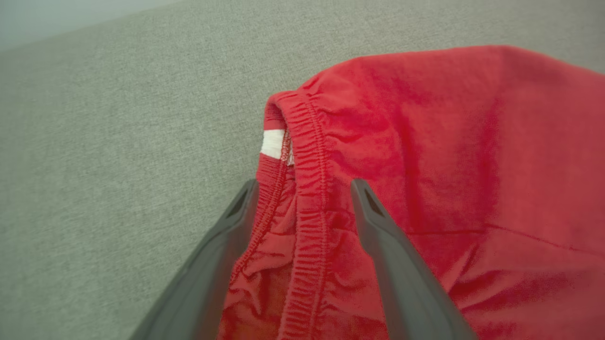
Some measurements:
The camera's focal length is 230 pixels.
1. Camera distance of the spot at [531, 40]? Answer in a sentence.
The spot at [531, 40] is at a depth of 21.1 centimeters.
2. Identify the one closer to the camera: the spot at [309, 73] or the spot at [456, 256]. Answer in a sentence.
Weighing the spot at [309, 73] against the spot at [456, 256] for camera distance, the nearer is the spot at [456, 256].
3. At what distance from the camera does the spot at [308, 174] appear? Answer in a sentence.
From where the picture was taken, the spot at [308, 174] is about 13.3 centimeters away.
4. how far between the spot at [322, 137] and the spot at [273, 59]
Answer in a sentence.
Measured point to point, the spot at [322, 137] and the spot at [273, 59] are 8.5 centimeters apart.
